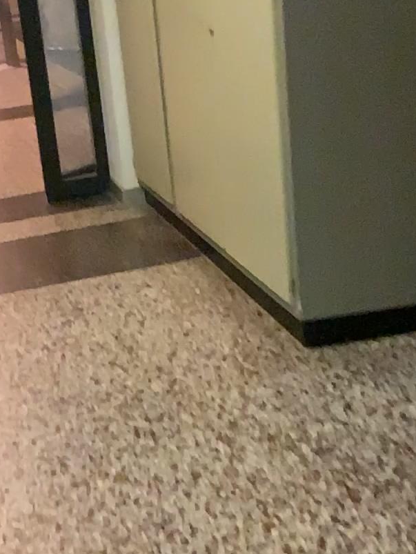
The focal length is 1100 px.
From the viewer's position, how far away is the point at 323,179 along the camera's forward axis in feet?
11.0

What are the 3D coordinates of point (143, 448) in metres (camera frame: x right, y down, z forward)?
(-0.18, 0.47, 3.01)

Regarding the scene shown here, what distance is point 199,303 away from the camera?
13.2 feet

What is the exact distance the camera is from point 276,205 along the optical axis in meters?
3.41

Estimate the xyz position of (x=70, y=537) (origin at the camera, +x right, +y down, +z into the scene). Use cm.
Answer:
(-33, 62, 261)

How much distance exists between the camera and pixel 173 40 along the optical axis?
13.8ft

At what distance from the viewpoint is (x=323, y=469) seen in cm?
282

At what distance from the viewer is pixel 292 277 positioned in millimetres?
3427

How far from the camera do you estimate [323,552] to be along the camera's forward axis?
247cm

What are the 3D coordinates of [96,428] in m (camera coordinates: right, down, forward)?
(-0.32, 0.44, 3.14)

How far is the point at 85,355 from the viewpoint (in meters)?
3.65

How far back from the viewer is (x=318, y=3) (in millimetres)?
3164
